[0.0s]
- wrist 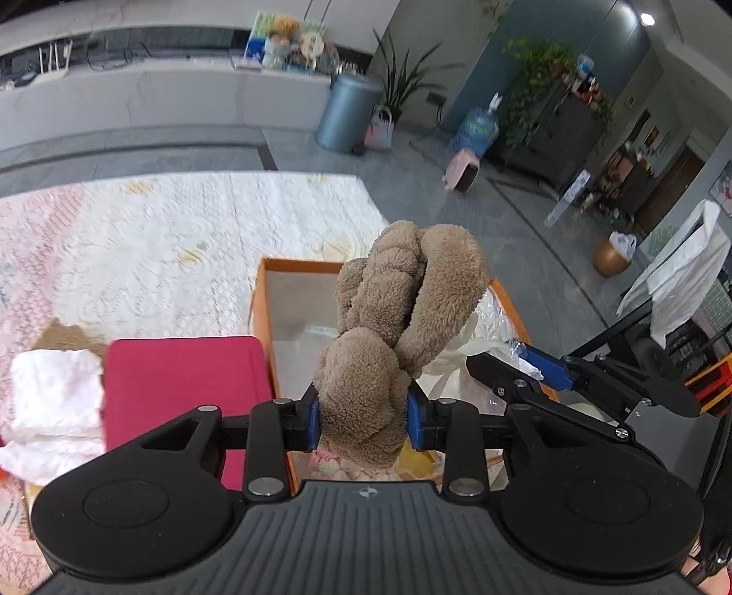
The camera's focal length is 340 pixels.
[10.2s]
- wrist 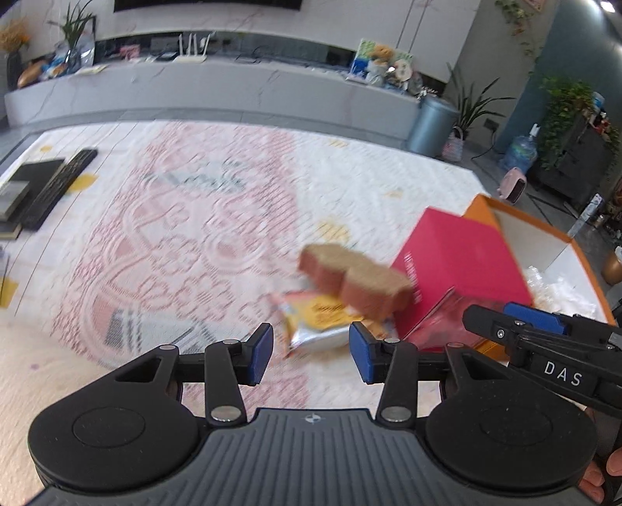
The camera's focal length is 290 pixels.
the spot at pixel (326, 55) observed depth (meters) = 1.57
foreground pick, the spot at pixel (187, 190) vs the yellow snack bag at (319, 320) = yellow snack bag at (319, 320)
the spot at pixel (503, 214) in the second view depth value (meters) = 0.39
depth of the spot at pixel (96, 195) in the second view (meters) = 0.36
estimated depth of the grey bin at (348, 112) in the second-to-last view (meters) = 1.45
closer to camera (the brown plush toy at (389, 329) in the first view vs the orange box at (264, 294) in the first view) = brown plush toy
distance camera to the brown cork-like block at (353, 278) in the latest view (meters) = 0.27
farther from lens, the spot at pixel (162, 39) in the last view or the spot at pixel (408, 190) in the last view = spot at pixel (162, 39) in the last view
